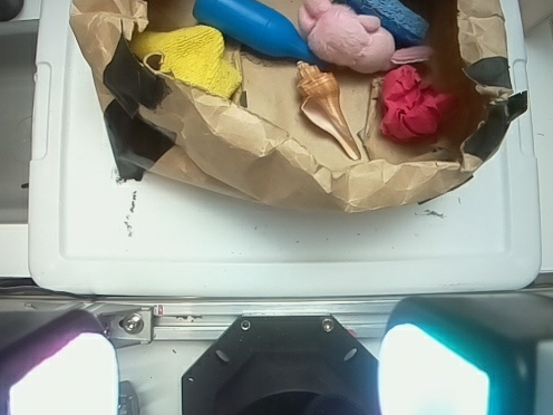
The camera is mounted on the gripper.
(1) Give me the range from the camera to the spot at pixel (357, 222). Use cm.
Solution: About 30.3cm.
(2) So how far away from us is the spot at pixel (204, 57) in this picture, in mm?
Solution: About 272mm.
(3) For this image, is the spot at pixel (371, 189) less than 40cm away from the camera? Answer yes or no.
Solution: Yes.
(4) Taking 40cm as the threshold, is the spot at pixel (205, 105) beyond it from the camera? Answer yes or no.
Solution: No.
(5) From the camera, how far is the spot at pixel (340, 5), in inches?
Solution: About 10.7in.
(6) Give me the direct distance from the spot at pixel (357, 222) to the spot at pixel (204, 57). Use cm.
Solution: About 17.6cm.
